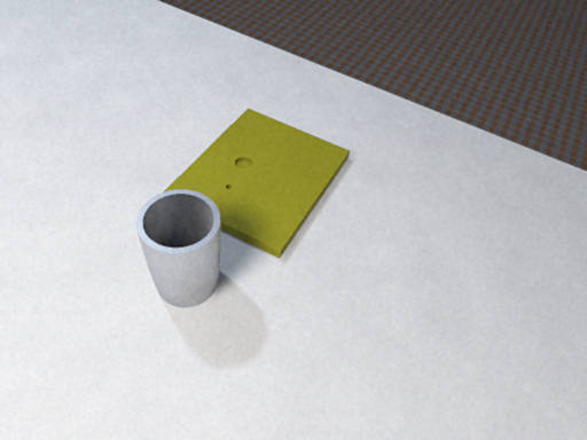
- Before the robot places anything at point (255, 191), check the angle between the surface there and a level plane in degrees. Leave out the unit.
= 0
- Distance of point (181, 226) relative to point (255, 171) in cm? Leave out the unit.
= 13.4
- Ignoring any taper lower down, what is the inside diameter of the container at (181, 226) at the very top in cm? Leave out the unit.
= 5.6
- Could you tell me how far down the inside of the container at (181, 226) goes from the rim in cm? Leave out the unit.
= 8.8
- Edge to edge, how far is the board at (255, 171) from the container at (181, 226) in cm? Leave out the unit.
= 3.9
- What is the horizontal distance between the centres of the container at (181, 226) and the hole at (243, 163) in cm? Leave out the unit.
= 15.8
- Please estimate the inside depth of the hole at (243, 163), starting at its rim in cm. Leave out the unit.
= 0.5
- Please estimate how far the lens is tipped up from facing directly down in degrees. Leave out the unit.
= 40
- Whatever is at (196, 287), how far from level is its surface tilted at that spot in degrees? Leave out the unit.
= 87
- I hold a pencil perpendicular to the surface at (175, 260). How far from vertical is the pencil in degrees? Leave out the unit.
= 89
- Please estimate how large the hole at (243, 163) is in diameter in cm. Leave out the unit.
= 2.0
